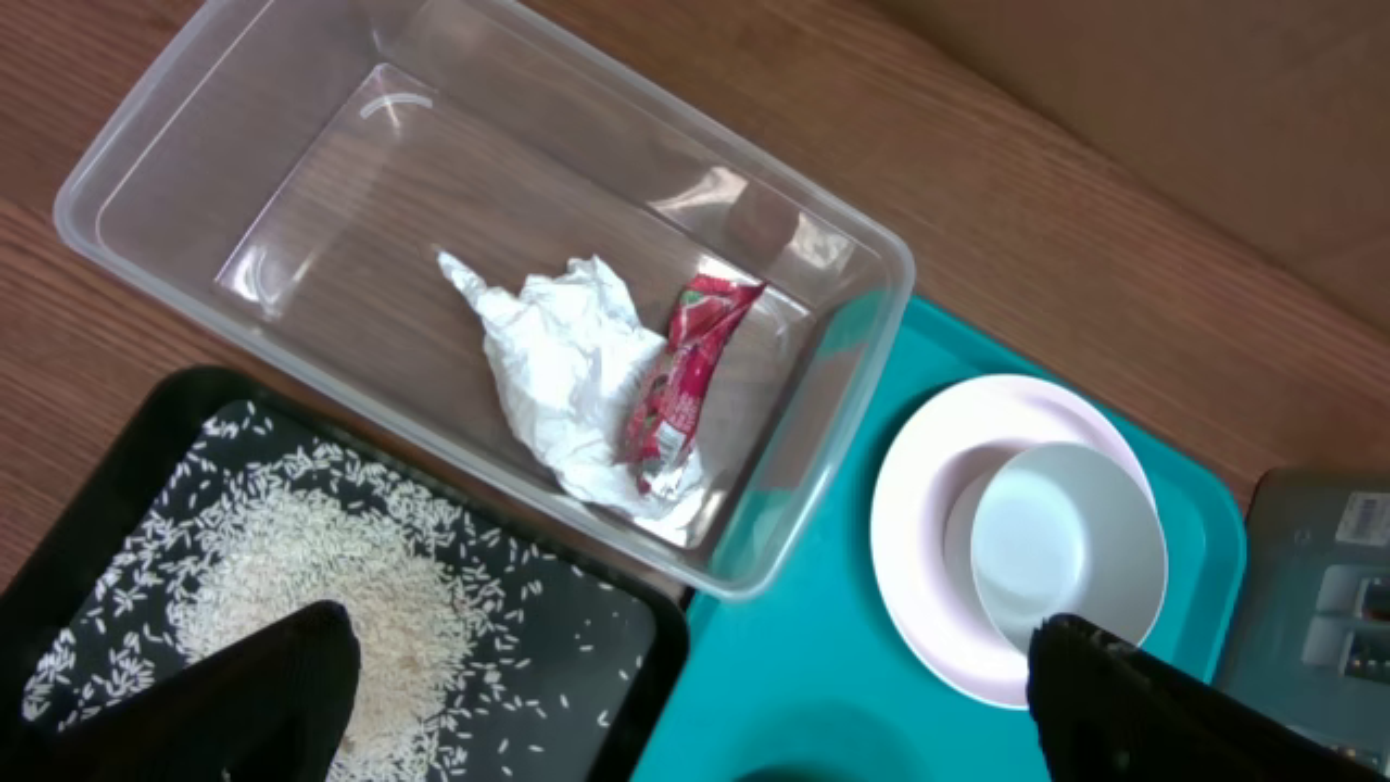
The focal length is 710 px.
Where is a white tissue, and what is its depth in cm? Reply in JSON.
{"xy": [572, 348], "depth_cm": 34.6}
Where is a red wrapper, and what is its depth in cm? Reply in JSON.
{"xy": [717, 300], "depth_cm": 39.6}
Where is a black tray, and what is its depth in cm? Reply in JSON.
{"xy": [46, 596], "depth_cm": 31.5}
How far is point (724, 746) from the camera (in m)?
0.371
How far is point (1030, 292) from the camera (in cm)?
46.0
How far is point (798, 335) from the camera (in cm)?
41.7
